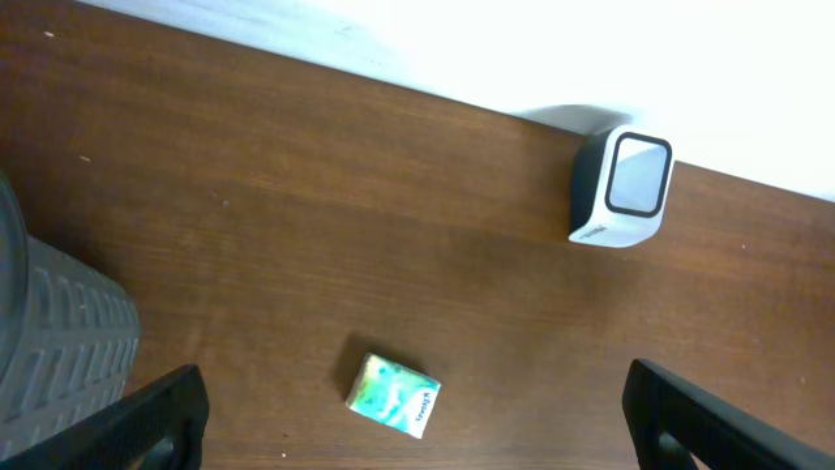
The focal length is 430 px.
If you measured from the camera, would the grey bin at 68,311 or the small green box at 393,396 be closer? The grey bin
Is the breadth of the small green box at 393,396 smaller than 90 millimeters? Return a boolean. True
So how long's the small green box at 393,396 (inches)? ~3.0 inches
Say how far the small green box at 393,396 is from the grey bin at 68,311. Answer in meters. ~0.256 meters
